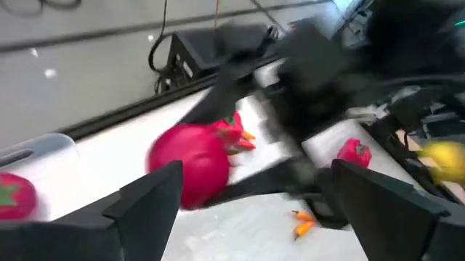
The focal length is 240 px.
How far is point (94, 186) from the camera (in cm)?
34.7
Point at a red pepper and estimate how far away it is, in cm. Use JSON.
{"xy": [354, 153], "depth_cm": 52.8}
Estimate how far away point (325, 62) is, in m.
0.141
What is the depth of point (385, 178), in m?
0.084
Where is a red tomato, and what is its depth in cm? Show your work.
Pixel: (189, 143)
Opposite edges: (165, 132), (218, 192)
Span in pixels = √((218 - 165)² + (192 - 132)²) = 80 px
Real span ≈ 6.0 cm
Depth = focal length · real span / span in pixels = 240 · 6.0 / 80 = 18.0 cm
